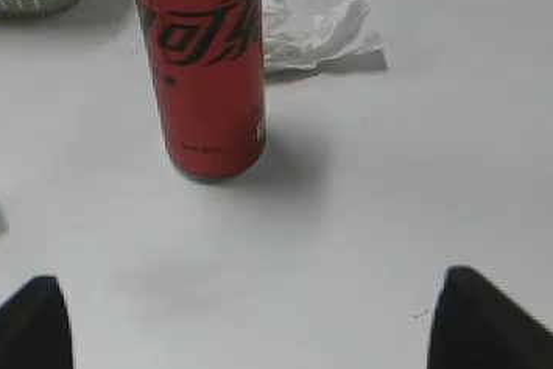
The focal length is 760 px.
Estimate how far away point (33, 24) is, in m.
0.486
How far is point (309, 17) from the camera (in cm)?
47.2
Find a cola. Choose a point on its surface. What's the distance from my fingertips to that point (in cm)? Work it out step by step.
Where the fingertips would meet: pixel (254, 335), depth ~ 12.1 cm
Cola: pixel (198, 31), depth ~ 32.2 cm
Ahead = object depth - fingertip depth = 32.2 - 12.1 = 20.1 cm
Right of the fingertips ~ -2.5 cm
Down from the fingertips ~ -8.6 cm
Total distance = sqrt(ahead**2 + right**2 + down**2) = sqrt(20.1**2 + (-2.5)**2 + (-8.6)**2) = 22.0 cm
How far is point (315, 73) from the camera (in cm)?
45.1
